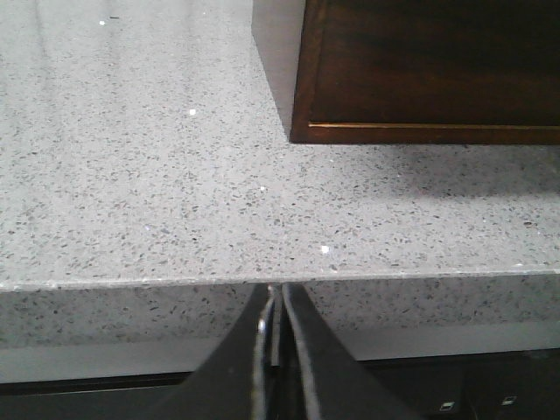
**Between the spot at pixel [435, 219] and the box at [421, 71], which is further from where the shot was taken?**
The box at [421, 71] is the more distant one.

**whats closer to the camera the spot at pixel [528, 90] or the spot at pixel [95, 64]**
The spot at pixel [528, 90] is closest.

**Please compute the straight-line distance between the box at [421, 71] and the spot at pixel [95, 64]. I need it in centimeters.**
About 25.8 centimetres, straight-line.

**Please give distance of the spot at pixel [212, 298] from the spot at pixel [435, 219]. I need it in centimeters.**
Somewhere around 12.3 centimetres.

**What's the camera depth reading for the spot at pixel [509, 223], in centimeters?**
It's 23.2 centimetres away.

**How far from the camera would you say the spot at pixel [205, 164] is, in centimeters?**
25.1 centimetres or so.

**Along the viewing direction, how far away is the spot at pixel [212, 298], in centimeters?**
Roughly 18.5 centimetres.

